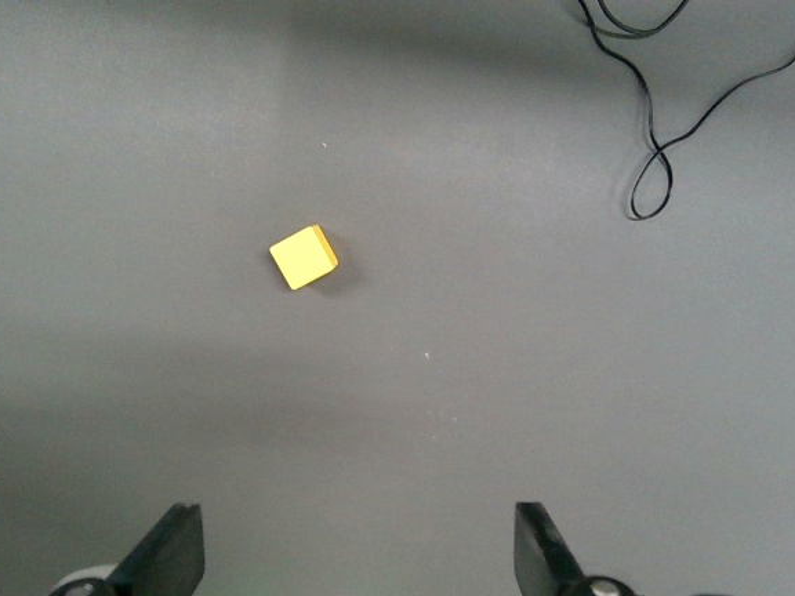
From the image, the width of the block is estimated at 5.5 centimeters.
The block is at a depth of 54.6 centimeters.
